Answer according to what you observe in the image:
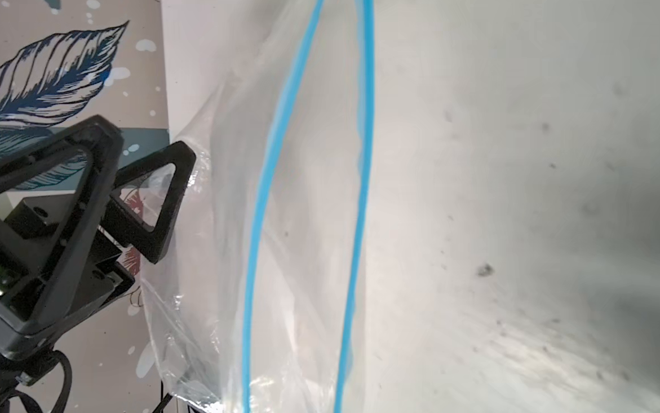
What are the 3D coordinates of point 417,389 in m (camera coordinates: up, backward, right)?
(-0.075, -0.164, 0.039)

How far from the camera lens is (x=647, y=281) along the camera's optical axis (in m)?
0.095

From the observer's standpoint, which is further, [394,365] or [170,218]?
[170,218]

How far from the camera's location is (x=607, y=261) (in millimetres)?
102

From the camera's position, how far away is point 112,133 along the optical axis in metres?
0.160

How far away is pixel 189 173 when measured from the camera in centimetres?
25.9

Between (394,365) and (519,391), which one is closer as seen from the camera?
(519,391)

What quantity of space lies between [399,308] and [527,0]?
0.383 feet

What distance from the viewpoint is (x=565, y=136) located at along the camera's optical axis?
10.9cm

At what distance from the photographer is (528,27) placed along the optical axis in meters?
0.117

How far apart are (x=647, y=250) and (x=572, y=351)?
34 millimetres

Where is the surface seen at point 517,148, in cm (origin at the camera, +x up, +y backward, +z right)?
(1.7, -12.1, 5.9)

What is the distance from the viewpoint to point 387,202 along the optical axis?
0.564ft

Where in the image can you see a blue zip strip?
(368, 122)

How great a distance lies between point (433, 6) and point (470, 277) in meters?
0.094

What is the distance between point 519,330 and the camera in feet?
0.405

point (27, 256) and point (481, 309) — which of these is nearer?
point (481, 309)
